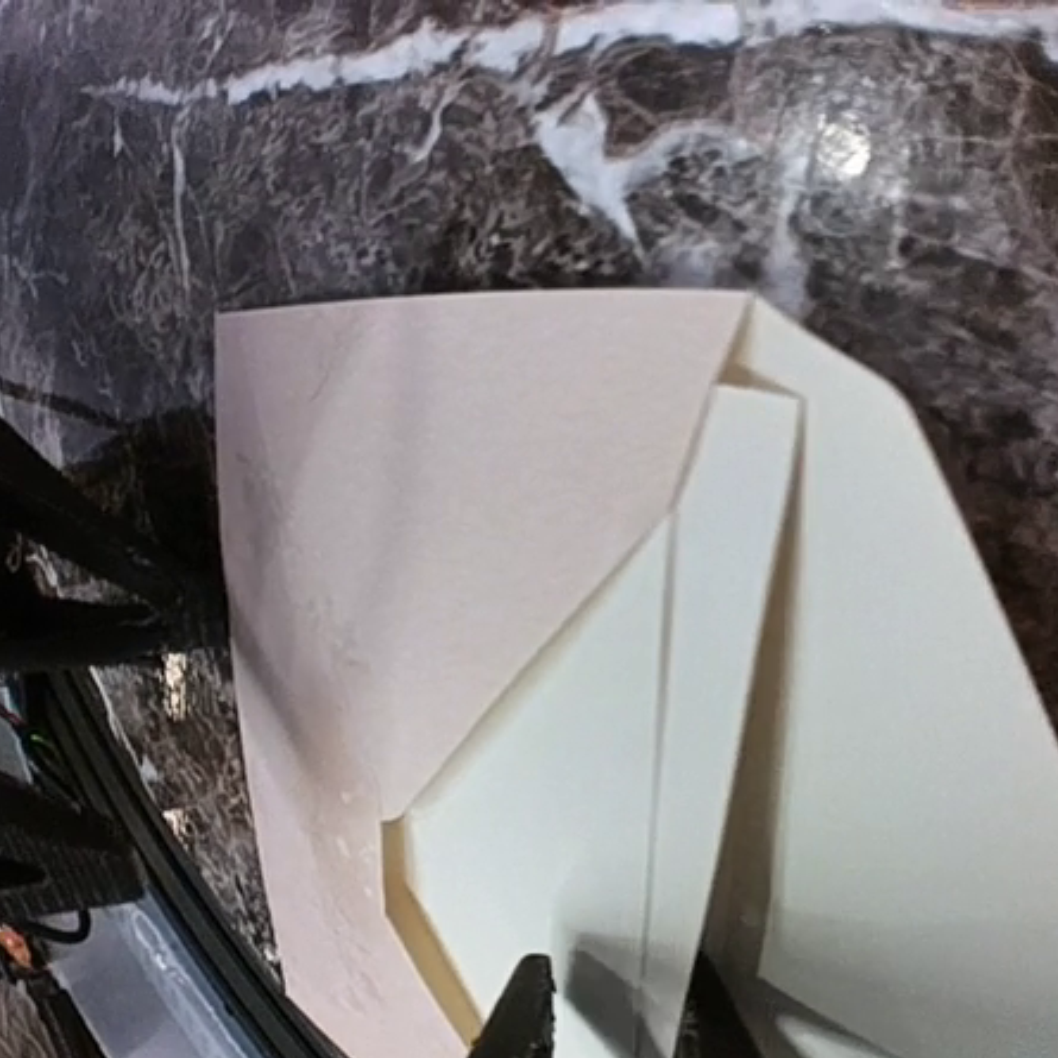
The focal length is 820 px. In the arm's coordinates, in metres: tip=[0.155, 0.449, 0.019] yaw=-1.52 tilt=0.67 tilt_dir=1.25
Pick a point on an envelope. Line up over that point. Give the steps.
Envelope: at (624, 655)
Where the gripper would land: (637, 964)
Gap right in the image ≈ -0.002 m
Gap up in the image ≈ 0.043 m
Image right, in the arm's axes = (cos(yaw), sin(yaw)) = (cos(-1.52), sin(-1.52)) = (0.051, -0.999)
Image up, in the arm's axes = (-sin(yaw), cos(yaw)) = (0.999, 0.051)
Move = gap right × image right + gap up × image up = -0.002 × (0.051, -0.999) + 0.043 × (0.999, 0.051) = (0.043, 0.004) m
New position = tip + move = (0.155, 0.449) + (0.043, 0.004) = (0.198, 0.453) m
Distance to move = √(0.043² + 0.004²) = 0.043 m
Lined up to begin with (within 0.02 m)? 0.043 ≥ 0.02, so no
